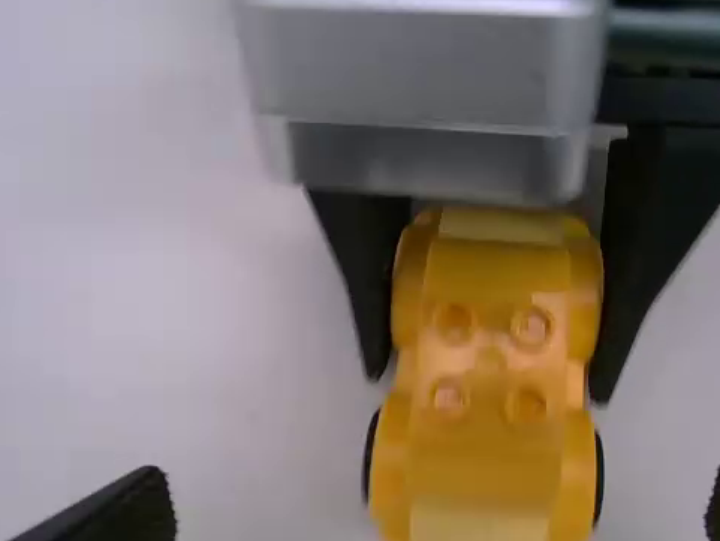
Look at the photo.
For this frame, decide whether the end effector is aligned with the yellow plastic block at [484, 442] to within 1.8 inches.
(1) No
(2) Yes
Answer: (2) Yes
